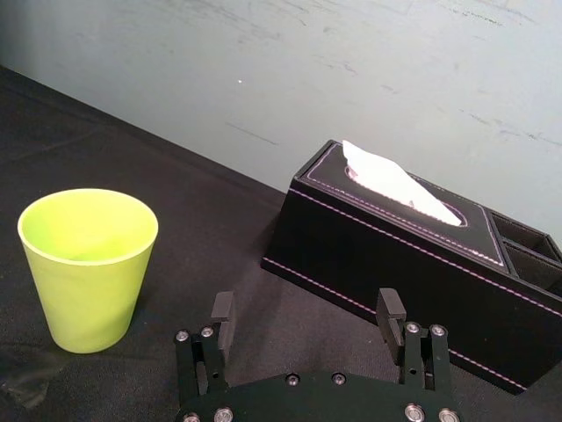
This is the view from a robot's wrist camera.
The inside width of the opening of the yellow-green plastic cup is 0.059 m.
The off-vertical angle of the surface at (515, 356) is 1°.
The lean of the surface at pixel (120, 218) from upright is 11°.
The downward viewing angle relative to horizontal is 31°.
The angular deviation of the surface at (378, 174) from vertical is 54°.
